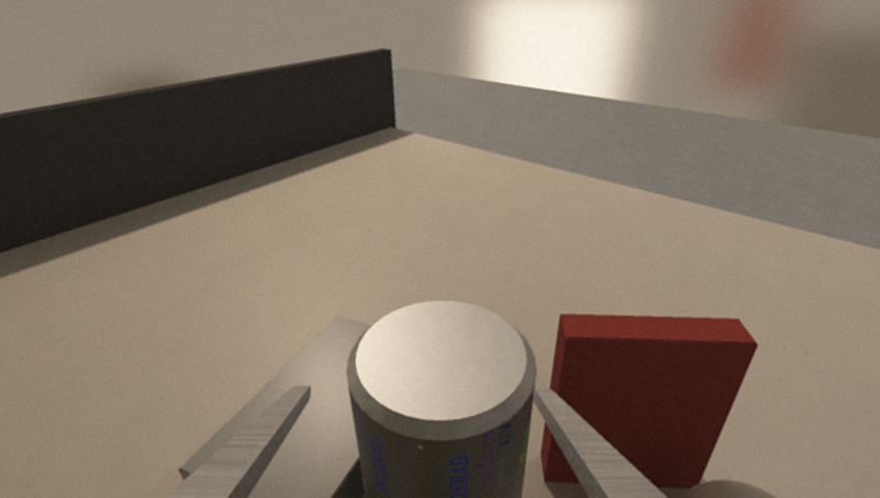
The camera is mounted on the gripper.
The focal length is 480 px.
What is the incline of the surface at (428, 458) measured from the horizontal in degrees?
90
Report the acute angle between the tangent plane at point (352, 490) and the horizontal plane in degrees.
90
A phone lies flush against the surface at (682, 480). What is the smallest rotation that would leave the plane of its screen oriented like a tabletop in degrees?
90
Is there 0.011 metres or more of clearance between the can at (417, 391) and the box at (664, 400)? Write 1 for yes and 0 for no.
1
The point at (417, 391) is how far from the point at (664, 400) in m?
0.124
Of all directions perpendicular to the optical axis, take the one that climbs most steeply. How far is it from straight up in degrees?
31
